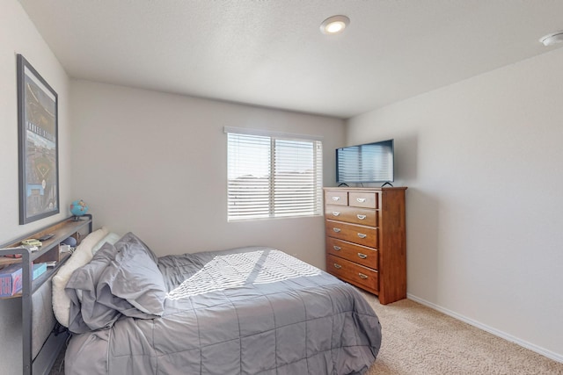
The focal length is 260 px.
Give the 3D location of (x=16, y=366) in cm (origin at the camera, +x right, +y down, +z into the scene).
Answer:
(-139, 94, 136)

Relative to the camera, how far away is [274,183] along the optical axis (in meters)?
3.71

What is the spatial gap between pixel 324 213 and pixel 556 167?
2.51 meters

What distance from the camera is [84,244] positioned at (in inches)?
80.4

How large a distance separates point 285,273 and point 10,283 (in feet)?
5.73

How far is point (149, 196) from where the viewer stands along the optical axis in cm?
292

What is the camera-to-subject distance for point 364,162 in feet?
11.5

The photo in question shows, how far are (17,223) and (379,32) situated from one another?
2.60 m

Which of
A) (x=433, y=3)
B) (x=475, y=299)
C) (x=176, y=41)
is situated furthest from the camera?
(x=475, y=299)

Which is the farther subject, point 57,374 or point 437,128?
point 437,128

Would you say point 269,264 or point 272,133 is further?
point 272,133

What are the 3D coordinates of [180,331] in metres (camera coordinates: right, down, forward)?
(-0.59, 0.85, 1.53)

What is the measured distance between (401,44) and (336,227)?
93.3 inches

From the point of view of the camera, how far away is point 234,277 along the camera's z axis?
2.25 m

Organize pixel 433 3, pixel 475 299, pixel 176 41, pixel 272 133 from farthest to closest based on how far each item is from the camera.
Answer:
pixel 272 133
pixel 475 299
pixel 176 41
pixel 433 3

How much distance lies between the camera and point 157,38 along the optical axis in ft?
6.28

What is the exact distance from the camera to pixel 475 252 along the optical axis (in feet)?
8.47

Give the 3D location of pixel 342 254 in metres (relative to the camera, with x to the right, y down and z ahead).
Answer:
(0.85, 0.92, 3.59)

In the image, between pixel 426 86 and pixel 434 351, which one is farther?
pixel 426 86

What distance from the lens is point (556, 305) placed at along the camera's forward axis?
2.07 m

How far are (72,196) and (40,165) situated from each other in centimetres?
94

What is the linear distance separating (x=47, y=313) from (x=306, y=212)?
9.95ft

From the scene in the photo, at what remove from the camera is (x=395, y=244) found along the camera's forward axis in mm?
3121
